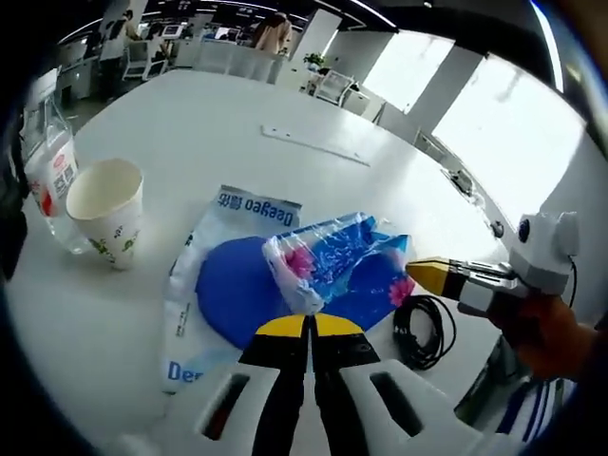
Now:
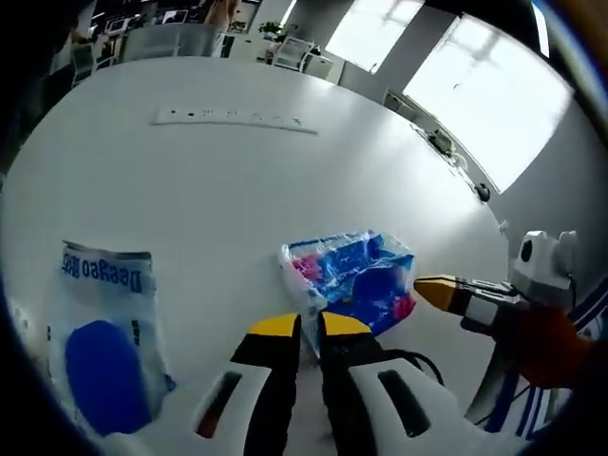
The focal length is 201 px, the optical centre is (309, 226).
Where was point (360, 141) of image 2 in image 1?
[397, 175]
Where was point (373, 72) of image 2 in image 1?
[406, 112]
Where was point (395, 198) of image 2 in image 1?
[420, 216]
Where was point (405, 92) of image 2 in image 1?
[434, 133]
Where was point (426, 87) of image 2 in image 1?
[453, 129]
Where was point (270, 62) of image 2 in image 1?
[312, 93]
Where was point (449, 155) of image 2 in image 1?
[469, 194]
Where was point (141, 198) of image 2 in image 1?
[273, 179]
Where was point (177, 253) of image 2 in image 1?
[305, 214]
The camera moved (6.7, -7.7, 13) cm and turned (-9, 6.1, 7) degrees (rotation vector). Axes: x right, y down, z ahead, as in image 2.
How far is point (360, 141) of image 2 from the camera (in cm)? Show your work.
Same point in image 1: (397, 175)
Lens distortion: too large to triangulate
Estimated depth ≈ 42.2 cm
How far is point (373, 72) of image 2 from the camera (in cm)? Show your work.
Same point in image 1: (406, 112)
Lens distortion: too large to triangulate
Estimated depth ≈ 229.9 cm
